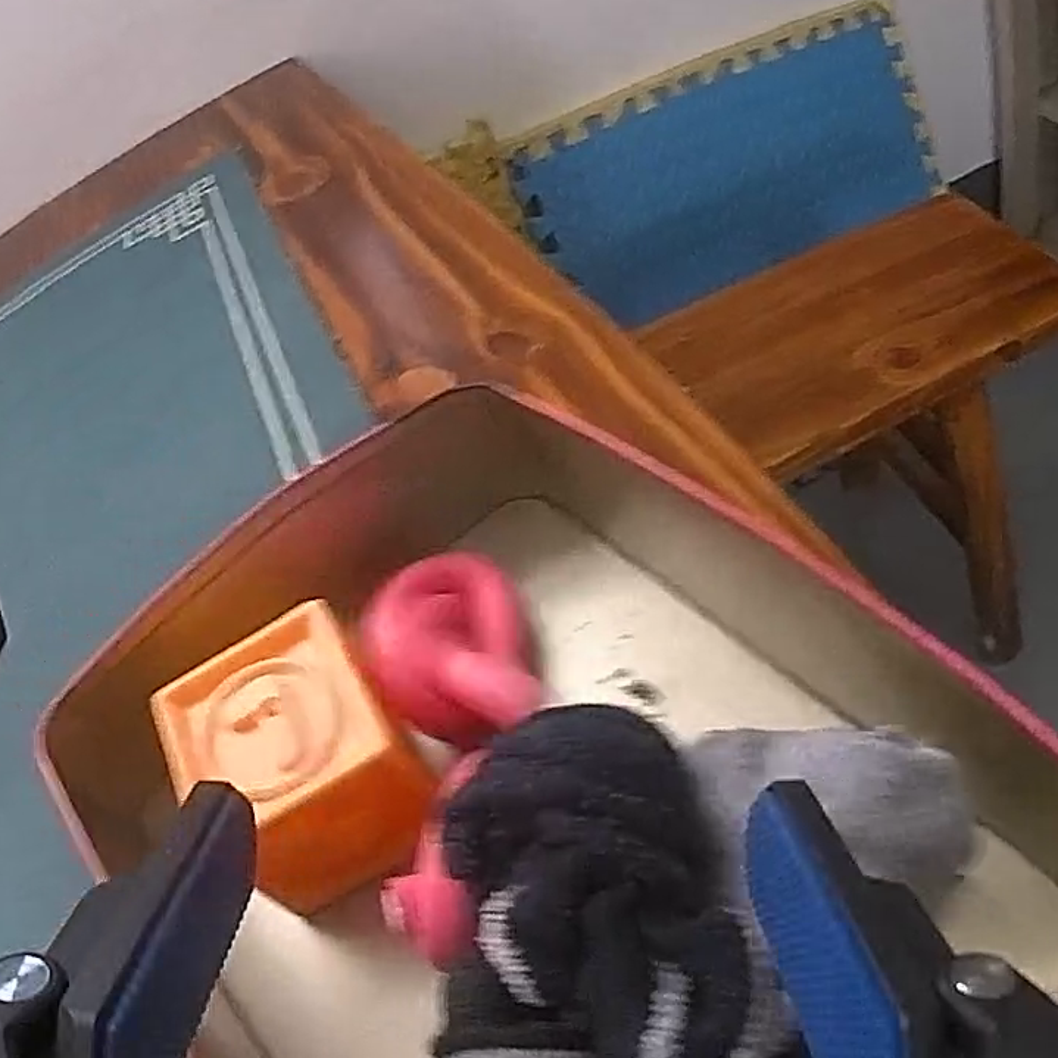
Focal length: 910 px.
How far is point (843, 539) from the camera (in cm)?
114.1
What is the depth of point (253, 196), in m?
0.553
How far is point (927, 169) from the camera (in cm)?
107.2
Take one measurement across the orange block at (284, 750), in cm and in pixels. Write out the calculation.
Physical size ≈ 7.3 cm
Endpoints: (223, 651), (366, 882)
Apparent size = √((366 − 223)² + (882 − 651)²) = 272 px
